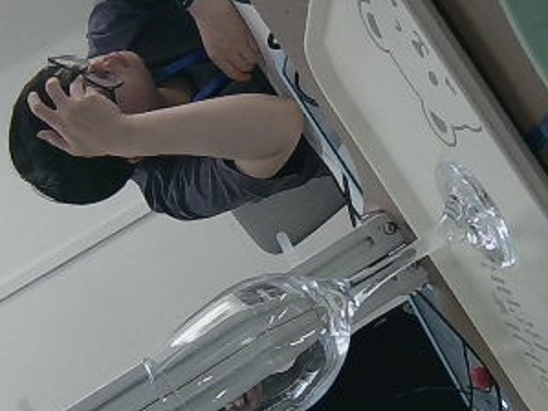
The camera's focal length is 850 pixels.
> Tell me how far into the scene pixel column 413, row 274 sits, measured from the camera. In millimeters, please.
The depth is 648 millimeters.
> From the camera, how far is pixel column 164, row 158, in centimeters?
Looks like 148.5 centimeters.
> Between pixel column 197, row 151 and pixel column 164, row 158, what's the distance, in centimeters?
Around 19.1 centimeters, point to point.
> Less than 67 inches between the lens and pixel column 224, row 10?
yes
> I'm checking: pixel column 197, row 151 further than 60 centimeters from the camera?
yes
